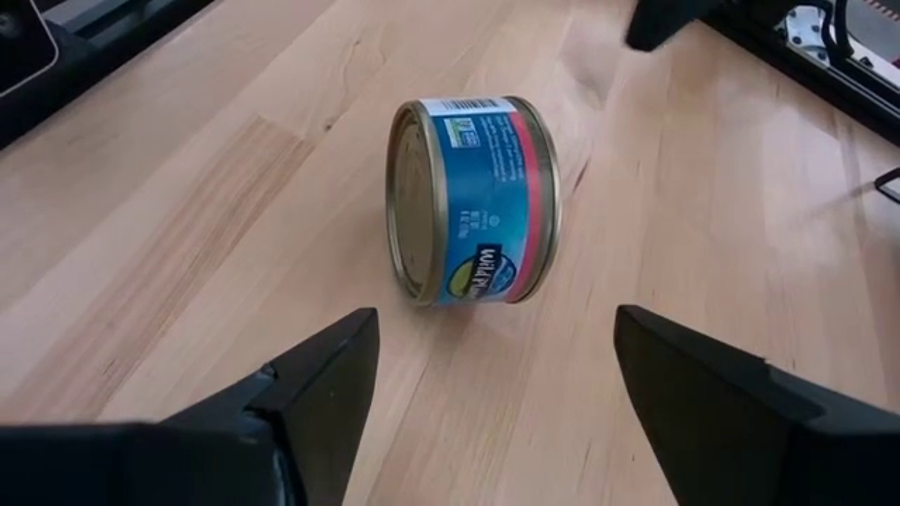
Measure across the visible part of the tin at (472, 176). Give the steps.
Real span: about 7.1 cm
Edges: (471, 99), (475, 302)
Apparent span = sqrt((475 - 471)^2 + (302 - 99)^2) = 203 px
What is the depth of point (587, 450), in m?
0.201
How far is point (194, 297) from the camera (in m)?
0.176
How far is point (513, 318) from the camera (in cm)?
21.9
